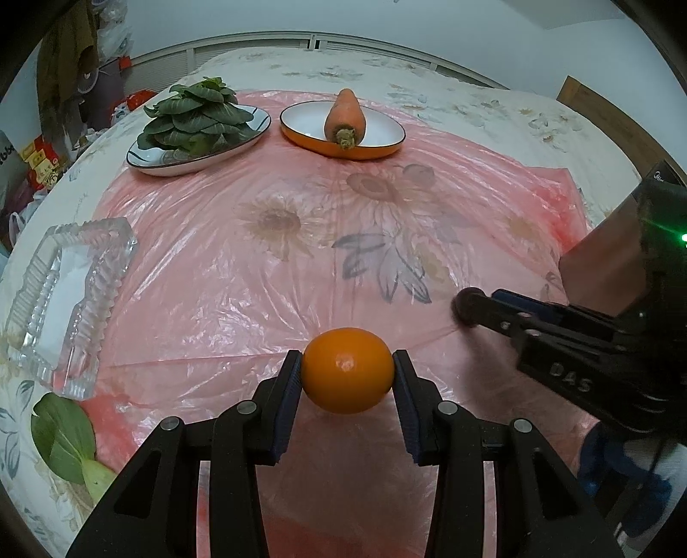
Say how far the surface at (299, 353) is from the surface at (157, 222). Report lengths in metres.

0.177 metres

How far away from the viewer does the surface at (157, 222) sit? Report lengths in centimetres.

17.8 centimetres

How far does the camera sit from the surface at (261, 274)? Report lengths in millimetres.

167 millimetres

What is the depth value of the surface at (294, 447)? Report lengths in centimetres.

11.9 centimetres

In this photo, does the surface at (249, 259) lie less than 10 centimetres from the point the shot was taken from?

no

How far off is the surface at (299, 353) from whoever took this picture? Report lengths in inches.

4.3 inches

